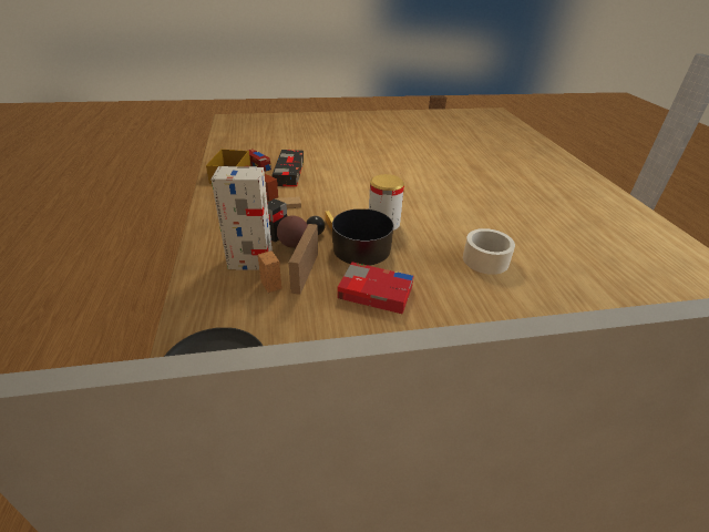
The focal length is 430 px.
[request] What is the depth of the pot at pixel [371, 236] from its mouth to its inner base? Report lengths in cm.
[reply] ~5.9 cm
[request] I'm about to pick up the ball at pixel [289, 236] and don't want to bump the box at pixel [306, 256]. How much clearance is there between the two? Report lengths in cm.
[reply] ~1.2 cm
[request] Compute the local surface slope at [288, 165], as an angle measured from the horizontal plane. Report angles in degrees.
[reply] ~0 deg
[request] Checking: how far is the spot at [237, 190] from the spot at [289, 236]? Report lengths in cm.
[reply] ~16.1 cm
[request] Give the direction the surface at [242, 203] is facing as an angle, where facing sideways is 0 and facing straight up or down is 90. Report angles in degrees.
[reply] ~0 deg
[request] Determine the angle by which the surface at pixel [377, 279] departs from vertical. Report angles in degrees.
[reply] ~90 deg
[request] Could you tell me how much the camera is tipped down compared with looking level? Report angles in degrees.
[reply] ~37 deg
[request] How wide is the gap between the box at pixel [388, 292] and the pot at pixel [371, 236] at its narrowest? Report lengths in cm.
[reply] ~2.6 cm
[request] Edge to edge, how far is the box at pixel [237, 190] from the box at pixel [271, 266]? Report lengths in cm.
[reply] ~2.8 cm
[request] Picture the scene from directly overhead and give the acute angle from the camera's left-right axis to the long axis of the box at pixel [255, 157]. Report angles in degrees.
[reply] ~46 deg
